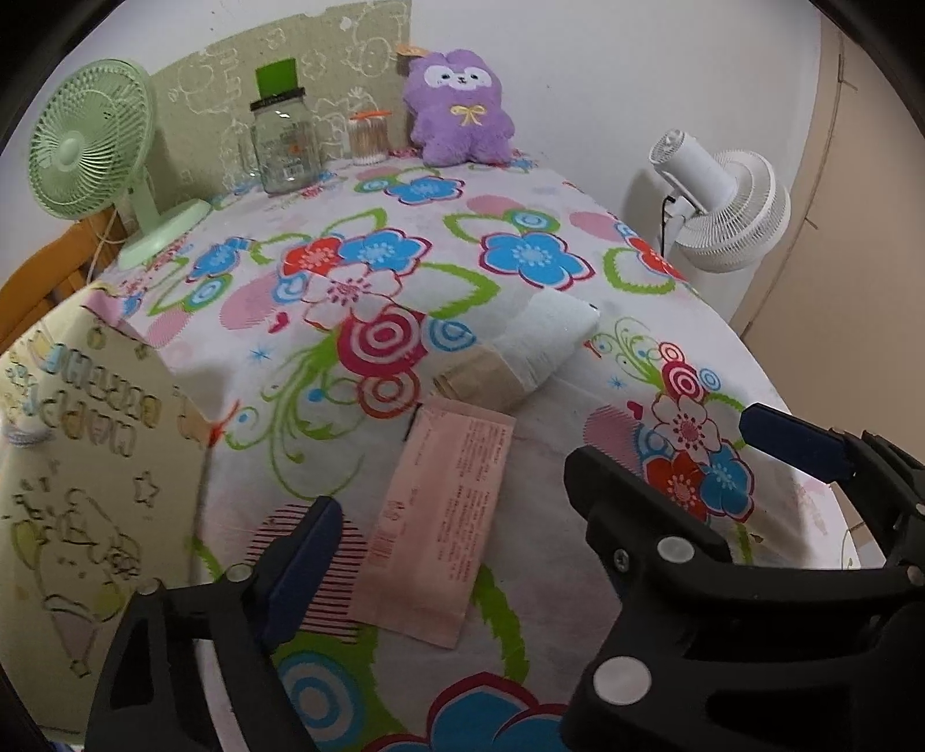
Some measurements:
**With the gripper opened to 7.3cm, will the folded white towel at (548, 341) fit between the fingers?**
Yes

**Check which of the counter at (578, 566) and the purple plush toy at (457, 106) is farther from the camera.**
The purple plush toy

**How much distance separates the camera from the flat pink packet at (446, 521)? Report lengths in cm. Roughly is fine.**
12cm

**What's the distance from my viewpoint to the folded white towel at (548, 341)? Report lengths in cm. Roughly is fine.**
16cm

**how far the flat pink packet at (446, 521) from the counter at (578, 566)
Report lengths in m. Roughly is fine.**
0.05m

